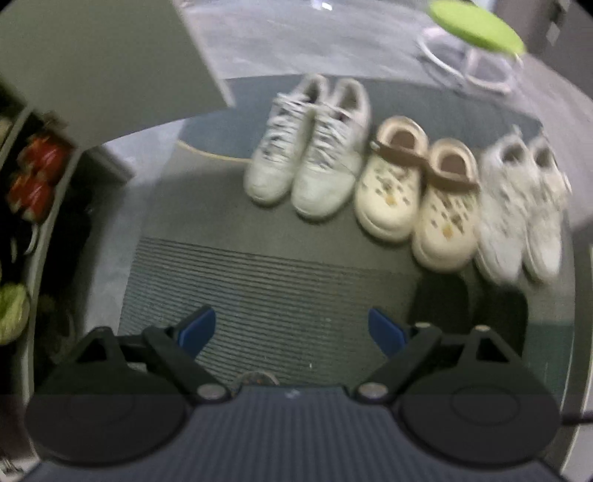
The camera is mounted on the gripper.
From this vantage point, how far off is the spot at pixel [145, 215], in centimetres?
about 52.6cm
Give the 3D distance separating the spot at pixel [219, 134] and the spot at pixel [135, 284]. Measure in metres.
about 0.372m
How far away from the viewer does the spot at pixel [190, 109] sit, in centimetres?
about 38.4cm
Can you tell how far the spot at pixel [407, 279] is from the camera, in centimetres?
about 39.1cm
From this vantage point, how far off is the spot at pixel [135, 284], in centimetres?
about 49.0cm
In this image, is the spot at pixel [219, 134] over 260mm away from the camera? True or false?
true
